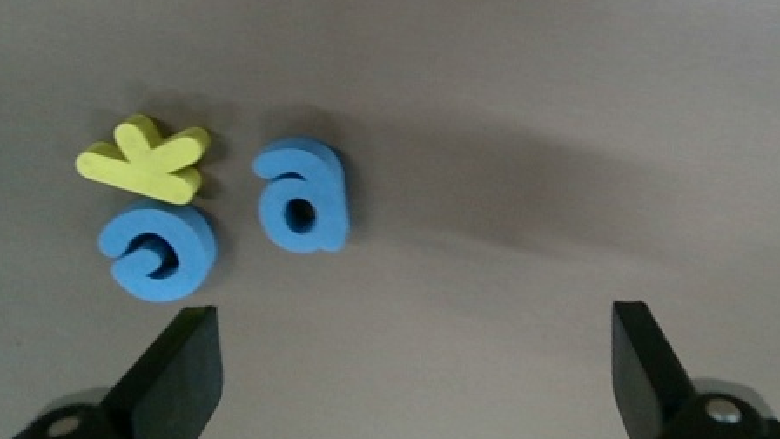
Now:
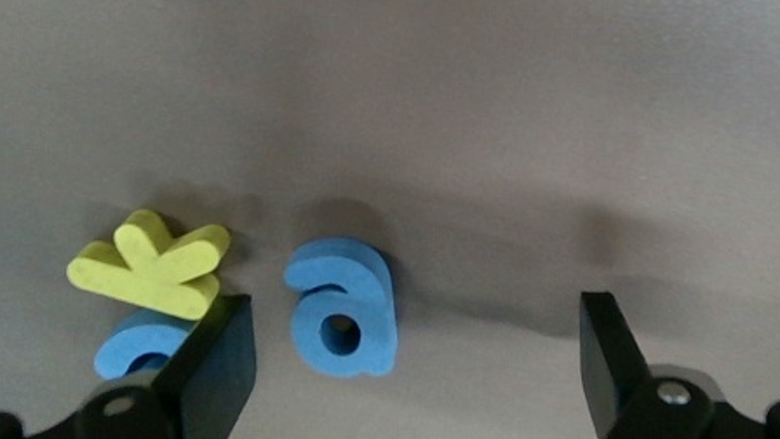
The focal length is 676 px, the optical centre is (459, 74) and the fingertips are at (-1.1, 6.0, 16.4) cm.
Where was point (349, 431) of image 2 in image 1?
[308, 302]
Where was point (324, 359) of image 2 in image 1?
[286, 237]
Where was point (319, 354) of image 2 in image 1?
[282, 232]
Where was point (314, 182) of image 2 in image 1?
[284, 93]
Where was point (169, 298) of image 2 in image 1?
[160, 186]
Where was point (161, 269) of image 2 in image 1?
[153, 161]
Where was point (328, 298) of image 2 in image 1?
[289, 185]
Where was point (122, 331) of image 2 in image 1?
[121, 215]
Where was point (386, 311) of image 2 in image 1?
[339, 196]
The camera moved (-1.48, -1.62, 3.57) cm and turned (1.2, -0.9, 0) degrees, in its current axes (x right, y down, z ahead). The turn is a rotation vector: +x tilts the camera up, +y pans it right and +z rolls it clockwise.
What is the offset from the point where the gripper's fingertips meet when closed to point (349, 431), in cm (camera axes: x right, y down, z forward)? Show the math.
In image 1: (308, 302)
Lens distortion: small
With the camera's turn undone = (308, 302) rotated by (-1.2, 0.9, 0) degrees = (318, 317)
Disparity in y = 317 - 431 = -114 px
Pixels from centre = 317 - 74 = 243 px
Depth = (focal length * move down - pixels from centre * move ahead) / disparity = (676 * (-1.62) - 243 * 3.57) / (-114) = (-1095.12 - 867.51) / (-114) = -1962.63 / (-114) = 17.2 cm
Right of the camera = (x - centre x) * depth / focal length = (349 - 459) * 17.2 / 676 = -2.8 cm
Down from the camera = (y - centre y) * depth / focal length = (431 - 74) * 17.2 / 676 = 9.1 cm
Offset = (right, down, depth) - fingertips = (-2.8, 9.1, 17.2) - (-1.1, 6.0, 16.4) = (-1.7, 3.1, 0.8) cm
Between the fingers? no
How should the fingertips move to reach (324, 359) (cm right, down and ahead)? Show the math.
In image 1: (286, 237)
Lens distortion: small
With the camera's turn undone = (286, 237) rotated by (-1.2, 0.9, 0) degrees = (296, 251)
Disparity in y = 251 - 359 = -108 px
Pixels from centre = 251 - 74 = 177 px
Depth = (focal length * move down - pixels from centre * move ahead) / disparity = (676 * (-1.62) - 177 * 3.57) / (-108) = (-1095.12 - 631.89) / (-108) = -1727.01 / (-108) = 16.0 cm
Right of the camera = (x - centre x) * depth / focal length = (324 - 459) * 16.0 / 676 = -3.2 cm
Down from the camera = (y - centre y) * depth / focal length = (359 - 74) * 16.0 / 676 = 6.7 cm
Offset = (right, down, depth) - fingertips = (-3.2, 6.7, 16.0) - (-1.1, 6.0, 16.4) = (-2.1, 0.7, -0.4) cm
Between the fingers? maybe
